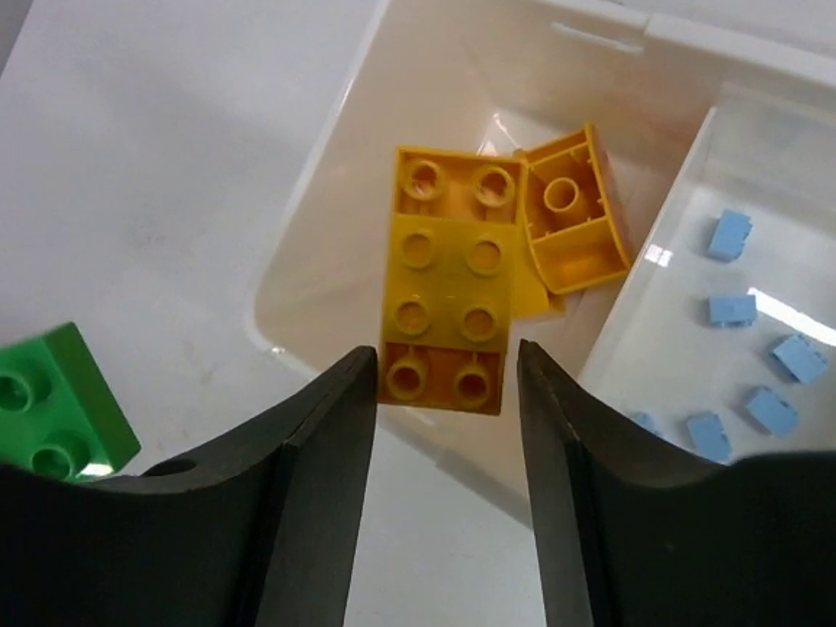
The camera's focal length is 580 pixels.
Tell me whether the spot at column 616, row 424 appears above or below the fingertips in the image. In the image, the spot at column 616, row 424 is below the fingertips.
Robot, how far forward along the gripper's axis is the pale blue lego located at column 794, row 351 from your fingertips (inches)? The forward offset of the pale blue lego located at column 794, row 351 from the gripper's fingertips along the tool axis is 1.1 in.
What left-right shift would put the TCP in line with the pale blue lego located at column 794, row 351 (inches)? Seen from the wrist camera, the pale blue lego located at column 794, row 351 is offset from the fingertips by 4.8 in right.
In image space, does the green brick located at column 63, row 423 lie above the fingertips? No.
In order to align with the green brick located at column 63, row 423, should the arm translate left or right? Relative to my fingers, the green brick located at column 63, row 423 is on my left.
